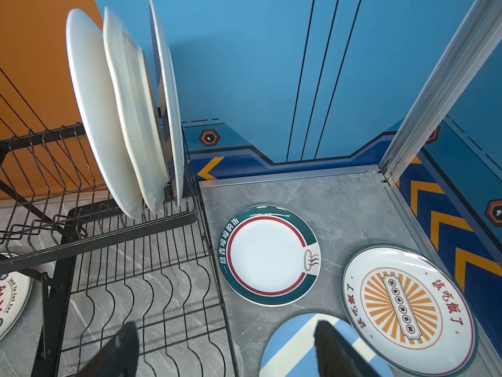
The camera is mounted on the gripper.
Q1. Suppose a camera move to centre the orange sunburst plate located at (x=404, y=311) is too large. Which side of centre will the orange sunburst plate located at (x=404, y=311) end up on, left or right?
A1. left

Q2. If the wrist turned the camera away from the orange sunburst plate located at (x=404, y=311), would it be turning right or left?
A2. left

